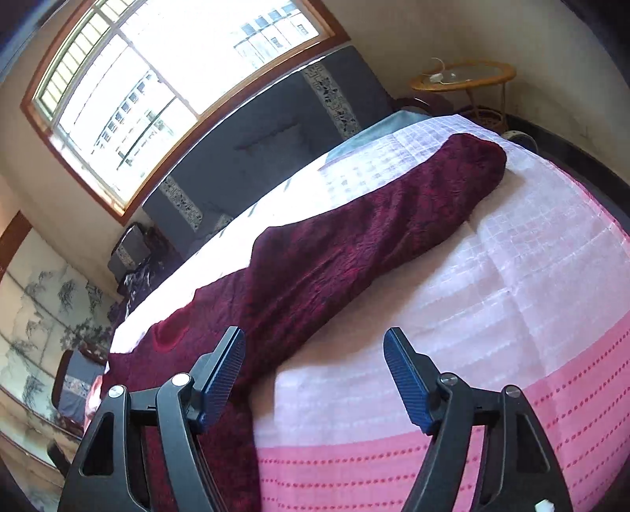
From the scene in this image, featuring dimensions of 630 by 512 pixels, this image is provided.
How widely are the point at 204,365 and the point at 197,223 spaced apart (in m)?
1.403

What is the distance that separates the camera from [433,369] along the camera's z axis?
7.7 cm

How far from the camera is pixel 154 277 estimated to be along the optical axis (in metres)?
1.068

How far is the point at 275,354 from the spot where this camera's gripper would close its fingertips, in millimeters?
105

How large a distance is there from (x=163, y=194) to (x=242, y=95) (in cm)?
72.0

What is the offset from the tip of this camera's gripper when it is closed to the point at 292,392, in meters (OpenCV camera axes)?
(-0.021, 0.076, 0.068)

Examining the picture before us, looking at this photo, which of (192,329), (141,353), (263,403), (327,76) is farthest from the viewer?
(327,76)

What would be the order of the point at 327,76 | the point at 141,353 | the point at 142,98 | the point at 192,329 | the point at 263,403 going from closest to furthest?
the point at 263,403 → the point at 192,329 → the point at 141,353 → the point at 327,76 → the point at 142,98

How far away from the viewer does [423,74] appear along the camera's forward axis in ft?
2.812

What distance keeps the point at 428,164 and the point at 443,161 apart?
2.1 cm

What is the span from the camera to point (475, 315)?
160 mm

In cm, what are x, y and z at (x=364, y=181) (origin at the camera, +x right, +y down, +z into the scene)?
(7.6, -13.2, 35.3)

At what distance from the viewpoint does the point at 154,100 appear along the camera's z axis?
1052 millimetres

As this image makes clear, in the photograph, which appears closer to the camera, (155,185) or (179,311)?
(179,311)

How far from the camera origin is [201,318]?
0.352m

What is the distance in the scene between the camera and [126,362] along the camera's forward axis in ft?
1.419

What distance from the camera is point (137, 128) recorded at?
1.146 meters

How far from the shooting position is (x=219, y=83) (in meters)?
1.070

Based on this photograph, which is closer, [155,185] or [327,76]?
[327,76]

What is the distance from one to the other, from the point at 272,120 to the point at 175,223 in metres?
0.833

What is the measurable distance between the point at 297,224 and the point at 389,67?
1.205 meters

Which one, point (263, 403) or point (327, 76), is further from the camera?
point (327, 76)

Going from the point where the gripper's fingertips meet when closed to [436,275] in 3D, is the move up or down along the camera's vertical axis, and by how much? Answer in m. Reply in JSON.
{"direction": "up", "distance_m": 0.029}

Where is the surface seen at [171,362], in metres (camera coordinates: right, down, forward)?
(-0.241, 0.162, 0.336)

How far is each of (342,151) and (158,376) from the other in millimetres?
565

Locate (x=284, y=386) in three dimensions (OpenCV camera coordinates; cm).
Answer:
(-2.7, 11.0, 20.4)

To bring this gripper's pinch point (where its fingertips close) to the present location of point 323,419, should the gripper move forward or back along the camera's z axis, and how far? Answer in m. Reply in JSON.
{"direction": "forward", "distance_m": 0.043}
